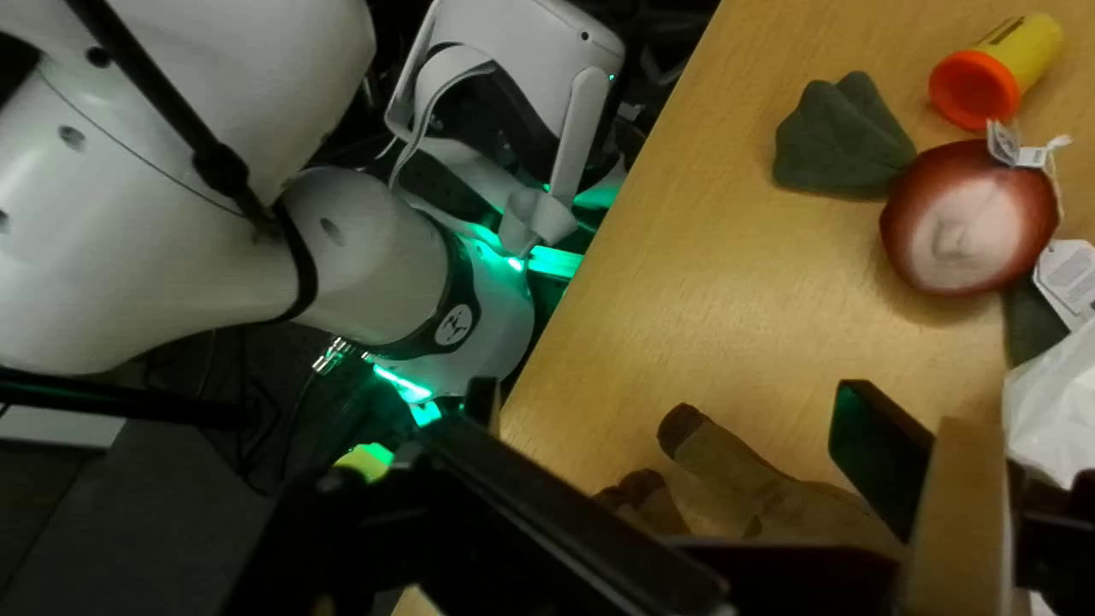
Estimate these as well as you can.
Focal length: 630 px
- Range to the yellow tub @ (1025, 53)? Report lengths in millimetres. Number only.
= 355
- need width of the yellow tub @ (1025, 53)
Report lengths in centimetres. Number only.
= 4.4
